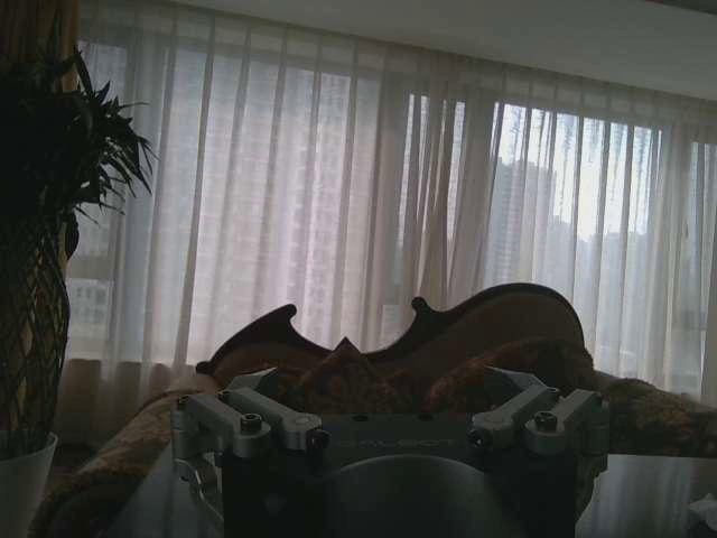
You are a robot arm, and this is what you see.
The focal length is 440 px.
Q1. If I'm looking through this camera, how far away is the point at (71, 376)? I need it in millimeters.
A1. Approximately 2207 mm.

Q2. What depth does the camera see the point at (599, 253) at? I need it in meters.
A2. 2.655 m, roughly.

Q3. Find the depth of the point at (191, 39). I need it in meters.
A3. 2.265 m or so.

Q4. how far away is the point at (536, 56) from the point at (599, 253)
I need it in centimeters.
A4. Roughly 121.2 cm in a straight line.

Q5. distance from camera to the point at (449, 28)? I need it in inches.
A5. Roughly 81.7 in from the viewpoint.

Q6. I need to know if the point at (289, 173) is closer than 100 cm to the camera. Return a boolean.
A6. False

